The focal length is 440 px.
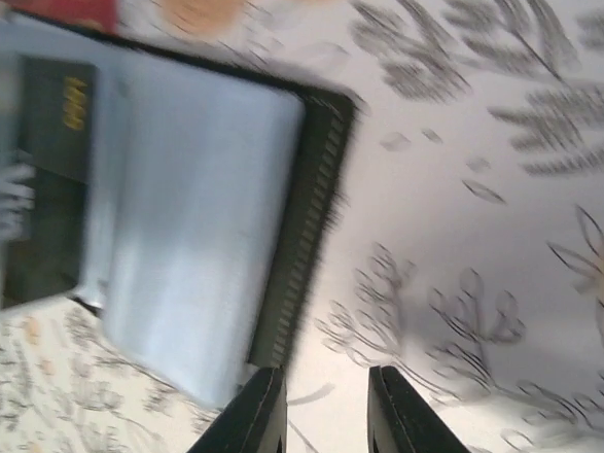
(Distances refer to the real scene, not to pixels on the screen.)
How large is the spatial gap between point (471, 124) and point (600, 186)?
0.094 ft

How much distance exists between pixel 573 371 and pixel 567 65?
64 millimetres

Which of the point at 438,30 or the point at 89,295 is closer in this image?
the point at 438,30

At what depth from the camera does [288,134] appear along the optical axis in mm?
116

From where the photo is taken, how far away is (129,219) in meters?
0.149

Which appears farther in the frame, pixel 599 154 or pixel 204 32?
pixel 204 32

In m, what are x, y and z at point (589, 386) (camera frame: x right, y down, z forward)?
(0.061, 0.034, 0.089)

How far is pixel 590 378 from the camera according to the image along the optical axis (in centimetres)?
8.9

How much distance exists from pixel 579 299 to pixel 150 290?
12.2 centimetres

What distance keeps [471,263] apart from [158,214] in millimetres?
94

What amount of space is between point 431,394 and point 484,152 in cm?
6.1

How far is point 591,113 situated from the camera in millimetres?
84

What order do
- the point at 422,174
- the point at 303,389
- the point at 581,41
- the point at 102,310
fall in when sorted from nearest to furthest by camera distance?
the point at 581,41 → the point at 422,174 → the point at 303,389 → the point at 102,310

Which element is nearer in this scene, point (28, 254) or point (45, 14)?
point (28, 254)

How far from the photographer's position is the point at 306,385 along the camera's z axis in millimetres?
130

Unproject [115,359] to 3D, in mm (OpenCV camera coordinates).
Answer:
(-74, 53, 179)

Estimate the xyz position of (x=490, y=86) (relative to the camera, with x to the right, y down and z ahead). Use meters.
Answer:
(0.041, -0.030, 0.093)

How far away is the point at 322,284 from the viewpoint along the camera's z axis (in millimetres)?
122

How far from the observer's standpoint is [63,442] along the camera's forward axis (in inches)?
8.31

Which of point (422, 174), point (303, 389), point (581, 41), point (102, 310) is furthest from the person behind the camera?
point (102, 310)

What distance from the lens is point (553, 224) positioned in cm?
9.0

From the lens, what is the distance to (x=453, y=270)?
0.102 m

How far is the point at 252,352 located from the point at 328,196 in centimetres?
5.3
